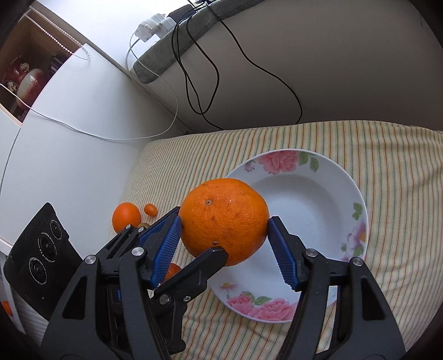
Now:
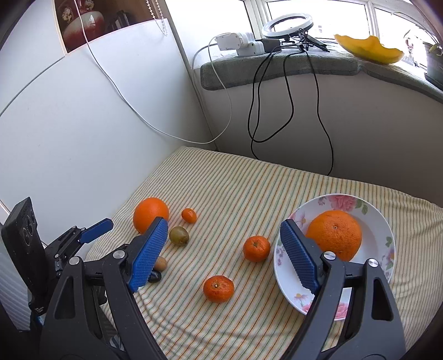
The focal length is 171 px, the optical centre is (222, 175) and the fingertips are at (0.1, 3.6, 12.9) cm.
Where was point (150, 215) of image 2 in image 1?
[122, 219]
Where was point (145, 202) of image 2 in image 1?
[118, 209]
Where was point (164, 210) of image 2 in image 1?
[135, 211]
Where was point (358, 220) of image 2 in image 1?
[309, 180]
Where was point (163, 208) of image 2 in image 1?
[133, 210]
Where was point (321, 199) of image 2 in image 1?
[249, 164]
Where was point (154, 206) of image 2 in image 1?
[125, 210]
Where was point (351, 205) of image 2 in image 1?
[293, 162]
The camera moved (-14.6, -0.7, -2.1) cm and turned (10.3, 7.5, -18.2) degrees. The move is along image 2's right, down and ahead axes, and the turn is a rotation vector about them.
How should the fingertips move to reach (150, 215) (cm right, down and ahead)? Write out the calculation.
Same point in image 1: (122, 219)
Lens distortion: too large to triangulate
Estimated depth ≈ 26.9 cm
Right of the camera ≈ -12.4 cm
Down from the camera ≈ 6.8 cm
From the fingertips = (right, down, depth) − fingertips = (-12.4, 6.8, 26.9) − (0.1, 3.6, 12.9) = (-12.5, 3.2, 14.0) cm
Is that point where the fingertips would close? no
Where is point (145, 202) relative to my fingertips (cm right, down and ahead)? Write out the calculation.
Same point in image 1: (118, 209)
Lens distortion: too large to triangulate
Estimated depth ≈ 28.7 cm
Right of the camera ≈ -14.1 cm
Down from the camera ≈ 5.0 cm
From the fingertips = (right, down, depth) − fingertips = (-14.1, 5.0, 28.7) − (0.1, 3.6, 12.9) = (-14.2, 1.4, 15.8) cm
Is that point where the fingertips would close? no
